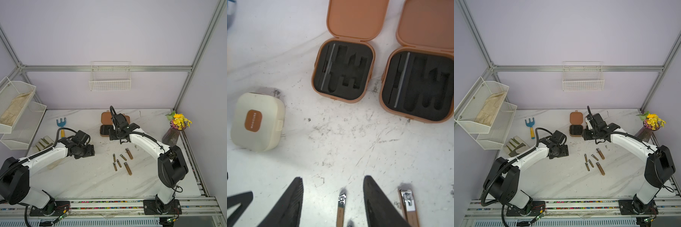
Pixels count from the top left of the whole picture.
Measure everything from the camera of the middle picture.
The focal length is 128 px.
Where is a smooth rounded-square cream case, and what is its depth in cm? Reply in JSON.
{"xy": [258, 121], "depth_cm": 25.8}
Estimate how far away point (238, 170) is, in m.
0.288
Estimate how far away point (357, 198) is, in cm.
21.9
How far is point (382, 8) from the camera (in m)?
0.218
